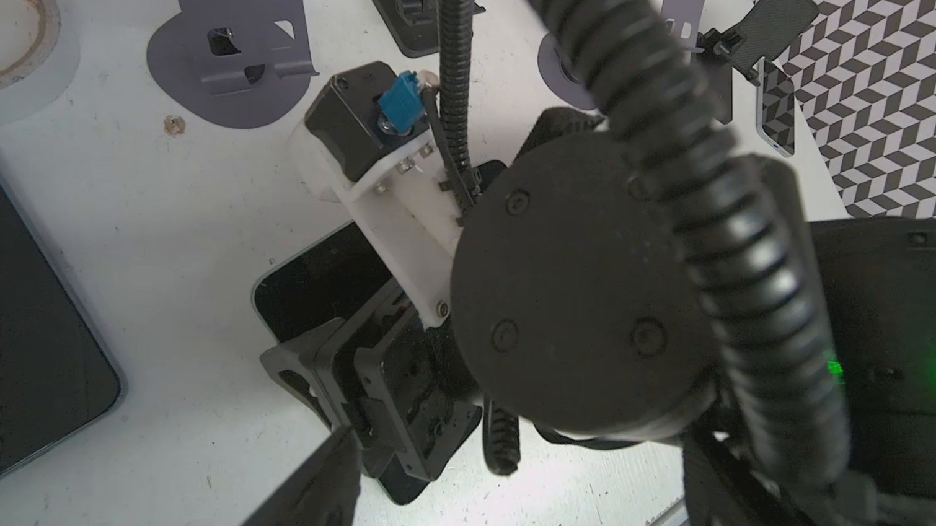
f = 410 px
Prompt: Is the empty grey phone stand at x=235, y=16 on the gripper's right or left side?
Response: Left

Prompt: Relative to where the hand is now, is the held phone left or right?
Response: Left

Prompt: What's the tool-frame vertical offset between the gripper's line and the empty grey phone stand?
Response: 74 mm up

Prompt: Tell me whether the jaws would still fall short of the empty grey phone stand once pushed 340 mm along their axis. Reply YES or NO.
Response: NO

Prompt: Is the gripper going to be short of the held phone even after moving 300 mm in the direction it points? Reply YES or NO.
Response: NO

